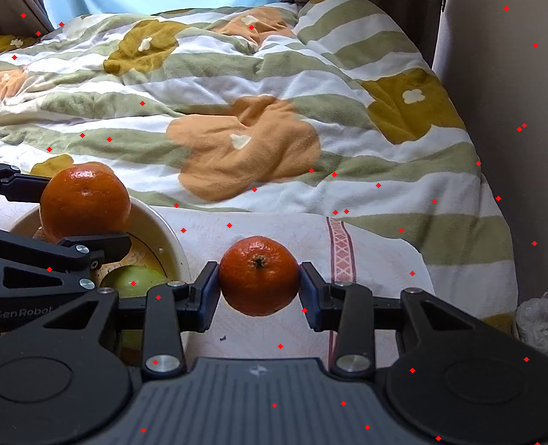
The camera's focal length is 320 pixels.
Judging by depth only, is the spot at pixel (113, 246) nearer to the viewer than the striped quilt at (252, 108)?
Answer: yep
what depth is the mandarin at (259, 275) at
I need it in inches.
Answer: 5.0 inches or so.
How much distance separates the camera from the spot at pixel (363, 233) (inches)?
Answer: Around 11.1 inches.
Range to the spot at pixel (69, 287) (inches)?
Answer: Somewhere near 4.3 inches.
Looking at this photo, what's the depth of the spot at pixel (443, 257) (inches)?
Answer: That's 15.8 inches.
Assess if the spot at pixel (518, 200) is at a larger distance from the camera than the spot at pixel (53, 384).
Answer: yep
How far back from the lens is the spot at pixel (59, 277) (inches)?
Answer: It's 4.3 inches away.
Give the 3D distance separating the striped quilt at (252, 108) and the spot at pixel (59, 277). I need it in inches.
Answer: That's roughly 22.3 inches.
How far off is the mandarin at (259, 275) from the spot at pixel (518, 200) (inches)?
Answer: Around 30.7 inches, point to point.
